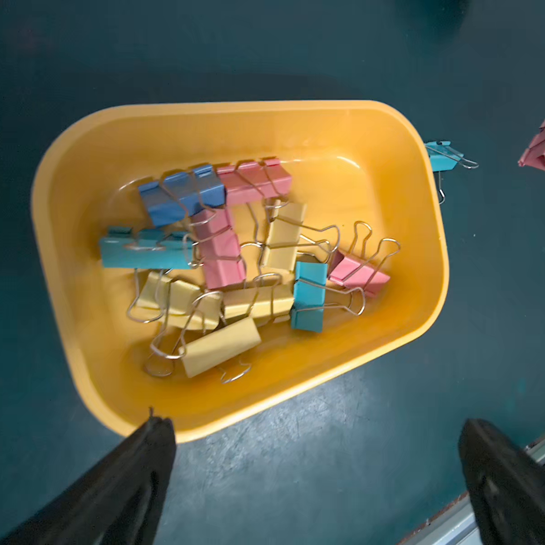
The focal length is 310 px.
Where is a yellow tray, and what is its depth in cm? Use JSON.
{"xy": [348, 146], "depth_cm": 26.0}
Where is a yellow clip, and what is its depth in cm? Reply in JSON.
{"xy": [220, 345], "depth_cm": 19.9}
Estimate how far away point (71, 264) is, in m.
0.153
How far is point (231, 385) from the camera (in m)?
0.189
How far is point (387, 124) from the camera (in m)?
0.229
